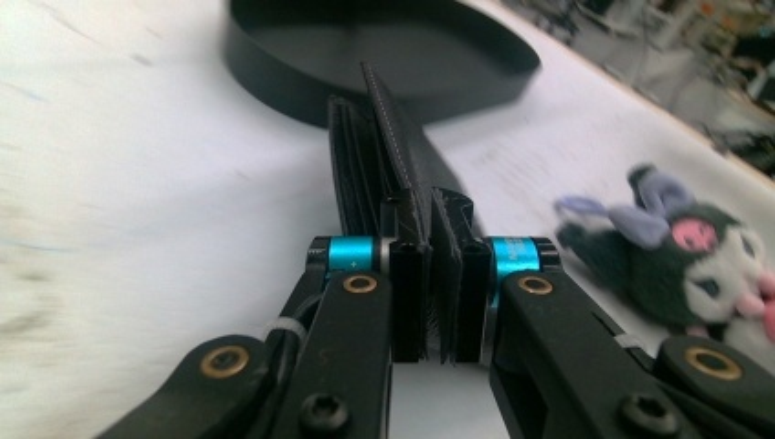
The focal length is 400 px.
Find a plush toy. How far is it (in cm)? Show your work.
Pixel: (677, 256)
Edge pixels: (648, 315), (718, 208)
Span in the image = √((718 − 648)² + (315 − 208)²) = 128 px
True span ≈ 6.5 cm
Depth = focal length × true span ÷ span in the image = 400 × 6.5 ÷ 128 = 20.3 cm
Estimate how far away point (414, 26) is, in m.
0.40
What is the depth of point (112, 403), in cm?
11.4
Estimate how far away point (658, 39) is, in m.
2.90
